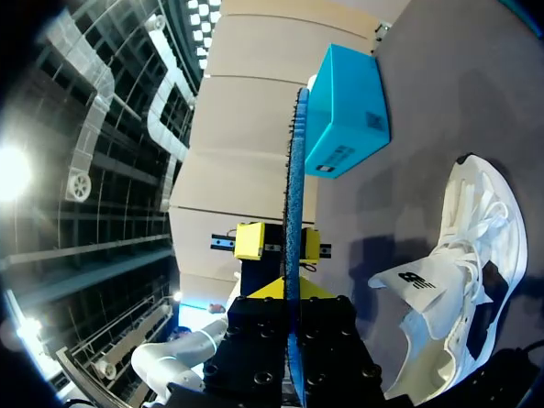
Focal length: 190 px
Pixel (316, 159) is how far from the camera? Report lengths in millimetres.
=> About 529 millimetres from the camera.
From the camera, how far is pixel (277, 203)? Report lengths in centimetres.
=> 168.0 centimetres from the camera.
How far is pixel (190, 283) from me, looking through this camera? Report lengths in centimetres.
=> That's 185.2 centimetres.
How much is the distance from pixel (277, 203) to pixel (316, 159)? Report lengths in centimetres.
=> About 116.0 centimetres, straight-line.
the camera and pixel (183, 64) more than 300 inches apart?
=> no
